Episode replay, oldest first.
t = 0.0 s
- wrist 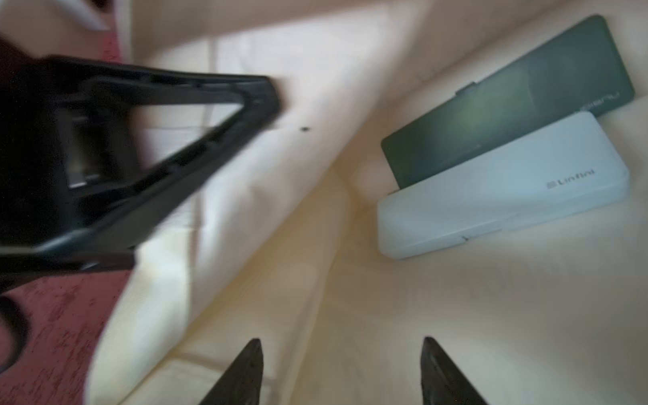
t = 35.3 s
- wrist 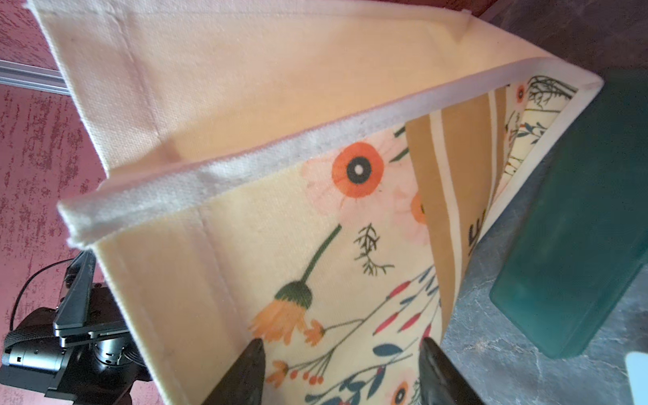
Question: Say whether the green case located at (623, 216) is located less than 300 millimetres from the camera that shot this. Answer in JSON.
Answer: {"result": true}

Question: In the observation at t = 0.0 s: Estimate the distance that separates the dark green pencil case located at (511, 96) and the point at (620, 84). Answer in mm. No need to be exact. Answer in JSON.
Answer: {"result_mm": 72}

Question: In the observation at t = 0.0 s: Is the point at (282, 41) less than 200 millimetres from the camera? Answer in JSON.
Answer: {"result": true}

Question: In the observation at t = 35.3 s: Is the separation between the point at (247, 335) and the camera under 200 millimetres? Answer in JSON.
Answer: {"result": true}

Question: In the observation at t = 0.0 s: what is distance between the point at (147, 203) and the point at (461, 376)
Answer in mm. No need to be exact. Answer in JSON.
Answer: {"result_mm": 115}

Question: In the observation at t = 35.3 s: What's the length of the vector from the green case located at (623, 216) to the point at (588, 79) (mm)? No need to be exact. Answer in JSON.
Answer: {"result_mm": 90}

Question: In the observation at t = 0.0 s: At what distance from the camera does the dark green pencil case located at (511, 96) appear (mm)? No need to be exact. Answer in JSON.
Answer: {"result_mm": 231}

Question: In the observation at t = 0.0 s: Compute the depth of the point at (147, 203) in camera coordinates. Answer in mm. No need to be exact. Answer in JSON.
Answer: {"result_mm": 101}

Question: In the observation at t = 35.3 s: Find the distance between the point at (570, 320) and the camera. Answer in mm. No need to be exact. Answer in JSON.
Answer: {"result_mm": 187}

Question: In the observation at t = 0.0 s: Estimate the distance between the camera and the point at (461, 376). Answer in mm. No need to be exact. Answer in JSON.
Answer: {"result_mm": 73}

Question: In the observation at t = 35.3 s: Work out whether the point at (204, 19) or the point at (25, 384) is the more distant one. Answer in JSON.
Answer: {"result": "point at (25, 384)"}

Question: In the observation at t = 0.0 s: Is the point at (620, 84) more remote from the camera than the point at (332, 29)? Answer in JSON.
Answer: {"result": true}

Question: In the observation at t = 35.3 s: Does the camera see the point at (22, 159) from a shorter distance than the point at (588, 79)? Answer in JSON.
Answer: {"result": false}

